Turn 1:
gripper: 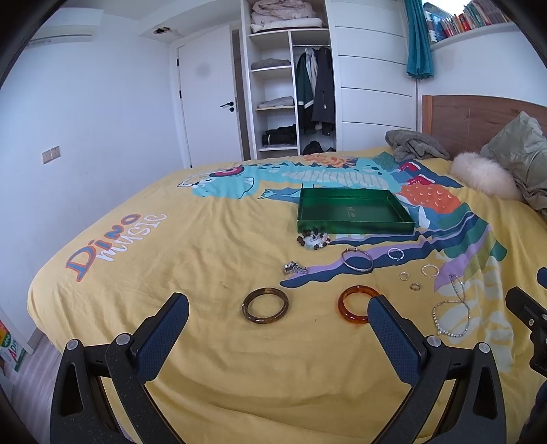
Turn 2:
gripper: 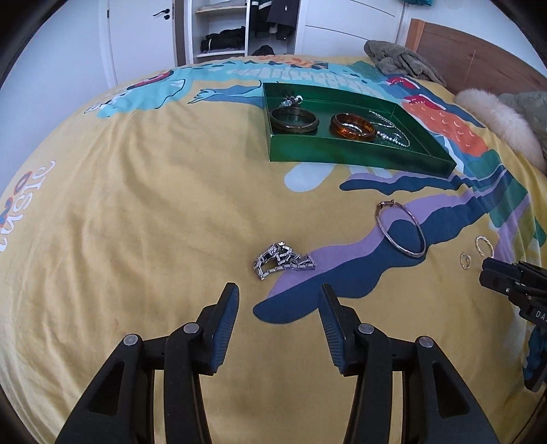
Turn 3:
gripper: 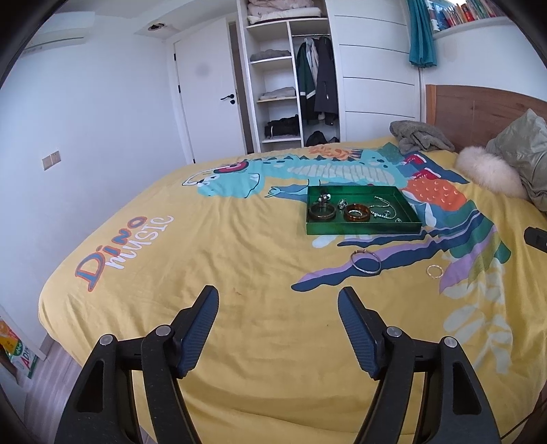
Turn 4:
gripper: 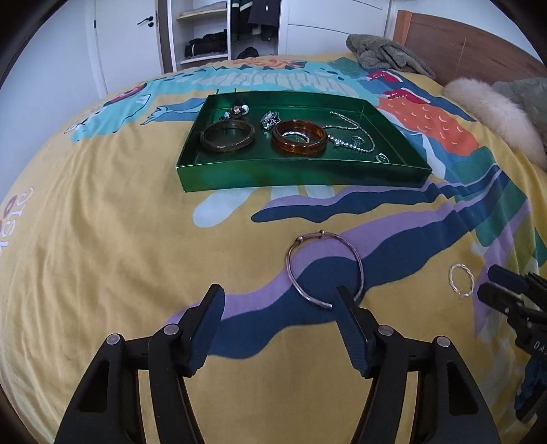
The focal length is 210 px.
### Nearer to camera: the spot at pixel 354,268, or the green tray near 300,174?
Should be the spot at pixel 354,268.

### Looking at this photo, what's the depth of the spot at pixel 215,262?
Estimated at 16.5 centimetres.

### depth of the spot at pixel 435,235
I'd say 19.0 centimetres.

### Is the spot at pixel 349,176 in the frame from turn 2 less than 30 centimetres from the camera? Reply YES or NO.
YES.

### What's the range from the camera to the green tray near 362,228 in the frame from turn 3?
It's roughly 47.4 centimetres from the lens.

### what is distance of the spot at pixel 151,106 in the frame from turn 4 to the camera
The camera is 36.0 centimetres from the spot at pixel 151,106 in the frame from turn 4.

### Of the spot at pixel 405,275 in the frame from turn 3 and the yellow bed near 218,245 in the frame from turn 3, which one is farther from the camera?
The yellow bed near 218,245 in the frame from turn 3 is further away.

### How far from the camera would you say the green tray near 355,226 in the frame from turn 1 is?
It's about 47.2 centimetres away.

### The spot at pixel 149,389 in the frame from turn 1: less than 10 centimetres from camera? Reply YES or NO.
NO.

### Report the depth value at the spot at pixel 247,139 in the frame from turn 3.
Maybe 210.6 centimetres.

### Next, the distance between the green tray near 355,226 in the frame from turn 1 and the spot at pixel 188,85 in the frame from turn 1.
Around 257.4 centimetres, point to point.

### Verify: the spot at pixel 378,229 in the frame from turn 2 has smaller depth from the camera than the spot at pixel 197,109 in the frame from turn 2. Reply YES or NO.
YES.

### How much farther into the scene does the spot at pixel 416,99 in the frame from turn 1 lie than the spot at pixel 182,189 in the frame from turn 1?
Roughly 33.6 centimetres.

